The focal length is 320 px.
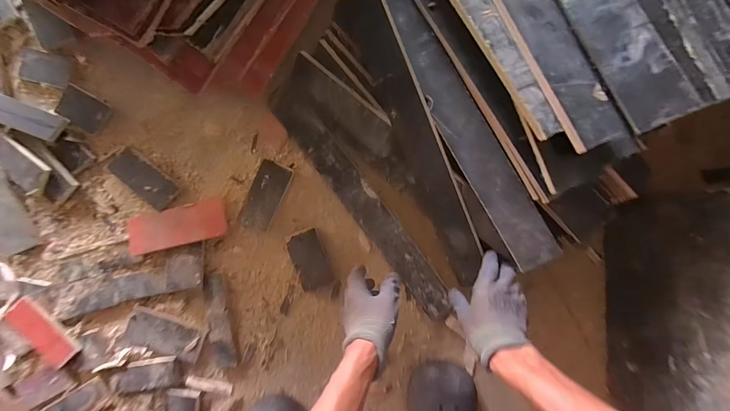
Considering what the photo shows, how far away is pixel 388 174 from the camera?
0.602 metres

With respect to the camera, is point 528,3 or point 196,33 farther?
point 196,33

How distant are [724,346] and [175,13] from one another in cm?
95.1

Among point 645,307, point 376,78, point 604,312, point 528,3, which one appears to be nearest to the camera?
point 528,3

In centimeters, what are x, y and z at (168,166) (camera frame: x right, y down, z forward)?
(-37.8, -7.4, 61.4)

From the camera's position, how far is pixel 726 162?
0.616 m

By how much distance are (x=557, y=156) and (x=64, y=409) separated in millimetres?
928

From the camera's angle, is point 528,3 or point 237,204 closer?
point 528,3

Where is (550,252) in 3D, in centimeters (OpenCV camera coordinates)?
(27.1, 6.8, 46.7)

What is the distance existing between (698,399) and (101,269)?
1045 mm

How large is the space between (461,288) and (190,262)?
50.1cm

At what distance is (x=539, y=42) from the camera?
37.5 centimetres

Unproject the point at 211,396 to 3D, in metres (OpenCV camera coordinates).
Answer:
(-0.297, 0.369, 0.619)

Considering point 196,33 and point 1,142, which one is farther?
point 1,142

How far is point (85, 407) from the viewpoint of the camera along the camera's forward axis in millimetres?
596

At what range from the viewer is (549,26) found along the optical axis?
38.2 centimetres

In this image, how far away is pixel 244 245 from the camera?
0.613 metres

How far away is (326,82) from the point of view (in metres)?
0.557

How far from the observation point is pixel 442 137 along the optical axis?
0.484 meters

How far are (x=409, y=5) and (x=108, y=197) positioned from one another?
24.90 inches

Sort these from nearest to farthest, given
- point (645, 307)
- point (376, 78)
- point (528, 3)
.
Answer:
point (528, 3) → point (376, 78) → point (645, 307)

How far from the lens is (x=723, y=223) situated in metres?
0.464

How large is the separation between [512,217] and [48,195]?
820mm
